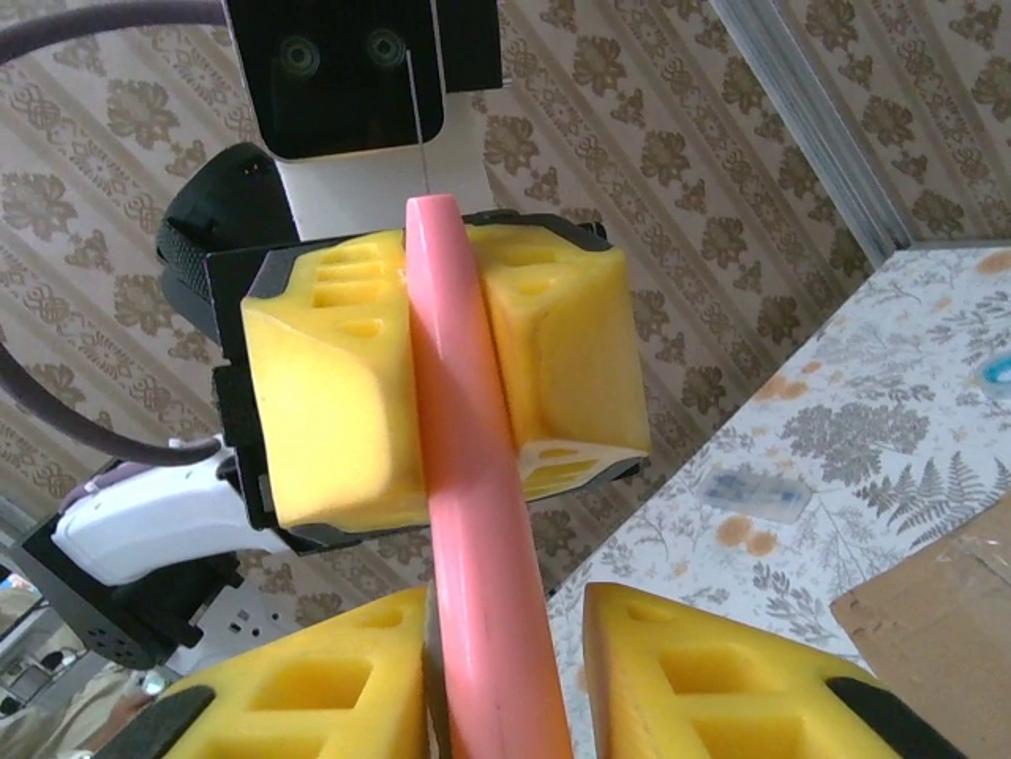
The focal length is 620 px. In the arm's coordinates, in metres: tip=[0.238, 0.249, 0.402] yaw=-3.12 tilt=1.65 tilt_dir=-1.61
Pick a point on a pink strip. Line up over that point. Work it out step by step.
Pink strip: at (469, 459)
Where the gripper would land: (517, 614)
Offset right in the image ≈ 0.017 m (measured parallel to the ground, though from here the point appears left of the landing spot)
Offset up in the image ≈ -0.013 m (measured parallel to the ground, though from here the point appears above the landing spot)
Image right, in the arm's axes = (cos(yaw), sin(yaw)) = (cos(-3.12), sin(-3.12)) = (-1.000, -0.022)
Image up, in the arm's axes = (-sin(yaw), cos(yaw)) = (0.022, -1.000)
Move = offset right × image right + offset up × image up = 0.017 × (-1.000, -0.022) + (-0.013) × (0.022, -1.000) = (-0.017, 0.013) m
Target = tip + move = (0.238, 0.249) + (-0.017, 0.013) = (0.221, 0.262) m
Distance to move = √((-0.017)² + 0.013²) = 0.021 m
Already lined up (within 0.02 m)? 0.021 ≥ 0.02, so no
